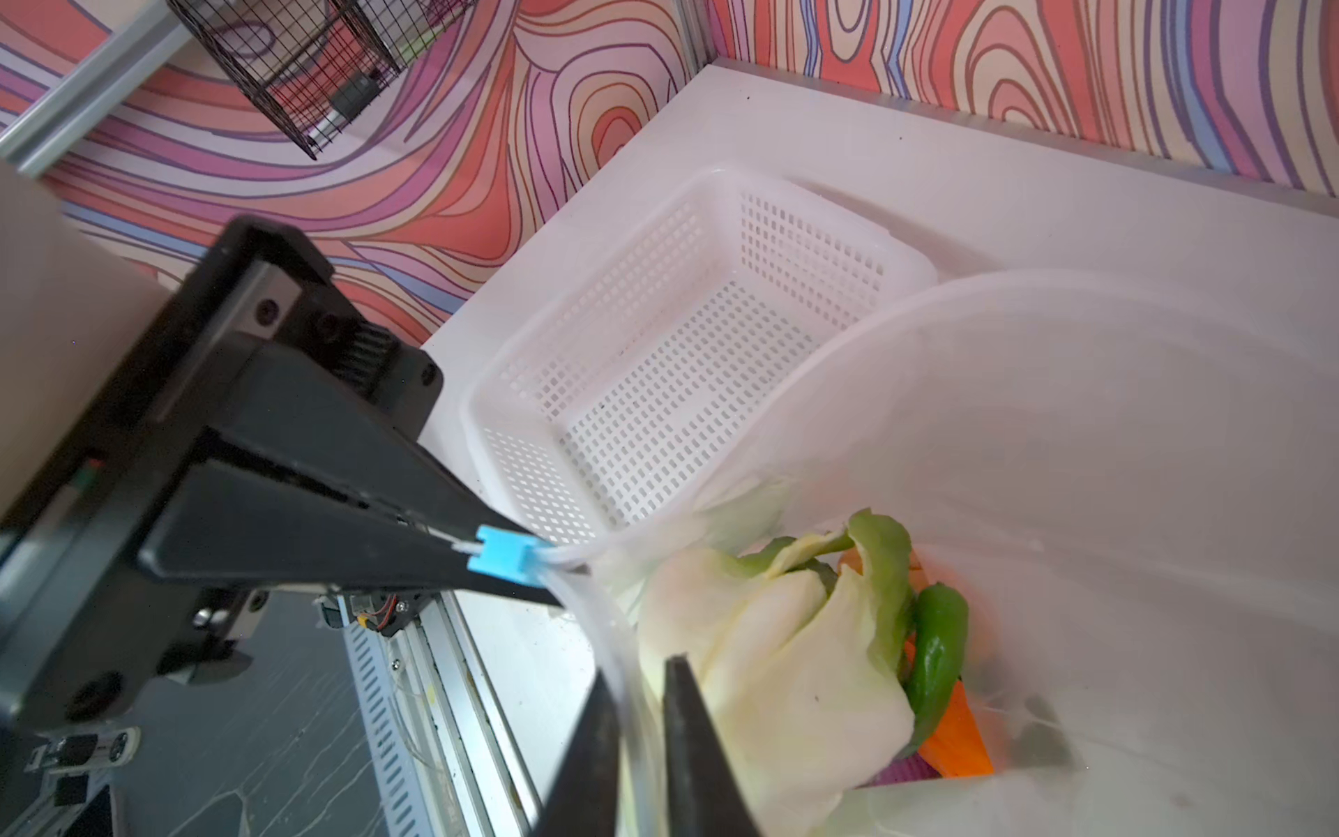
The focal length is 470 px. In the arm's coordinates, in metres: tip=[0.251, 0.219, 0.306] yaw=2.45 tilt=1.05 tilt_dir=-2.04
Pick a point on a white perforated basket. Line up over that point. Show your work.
White perforated basket: at (616, 396)
Going straight down, the gripper lands at: (792, 707)
Error right in the picture ≈ -0.138 m
Error up in the picture ≈ 0.271 m
Picture right, in the arm's axes = (cos(yaw), sin(yaw)) = (cos(2.45), sin(2.45)) = (-0.770, 0.638)
Picture up, in the arm's axes = (-sin(yaw), cos(yaw)) = (-0.638, -0.770)
Move = error right × picture right + error up × picture up = -0.138 × (-0.770, 0.638) + 0.271 × (-0.638, -0.770) = (-0.067, -0.297) m
New position = tip + move = (0.251, 0.219) + (-0.067, -0.297) = (0.184, -0.078) m
Length of the move = √((-0.067)² + (-0.297)²) = 0.304 m
Lined up before moving (within 0.02 m)? 0.304 ≥ 0.02, so no
